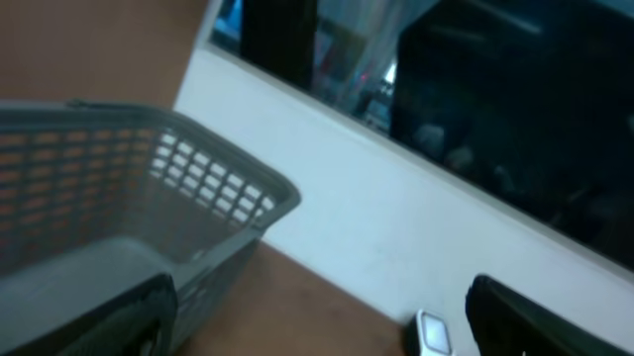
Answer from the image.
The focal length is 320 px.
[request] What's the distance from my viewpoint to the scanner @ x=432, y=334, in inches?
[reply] About 24.8 inches.
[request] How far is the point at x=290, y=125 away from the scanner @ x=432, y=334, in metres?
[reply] About 0.521 metres, straight-line.
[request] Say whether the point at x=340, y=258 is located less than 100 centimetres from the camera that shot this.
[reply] yes
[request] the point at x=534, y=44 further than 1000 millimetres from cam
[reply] no
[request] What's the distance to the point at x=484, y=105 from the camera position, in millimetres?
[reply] 641 millimetres, roughly.
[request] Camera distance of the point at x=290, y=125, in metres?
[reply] Close to 0.714 metres.
